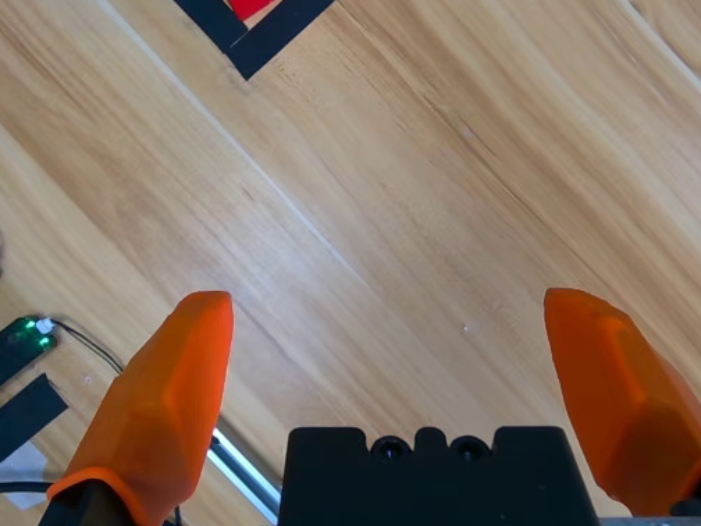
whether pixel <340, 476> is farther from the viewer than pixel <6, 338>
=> no
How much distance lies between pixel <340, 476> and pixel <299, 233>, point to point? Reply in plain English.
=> Roughly 9.5 in in a straight line.
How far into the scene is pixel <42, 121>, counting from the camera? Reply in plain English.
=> Its depth is about 12.4 in.
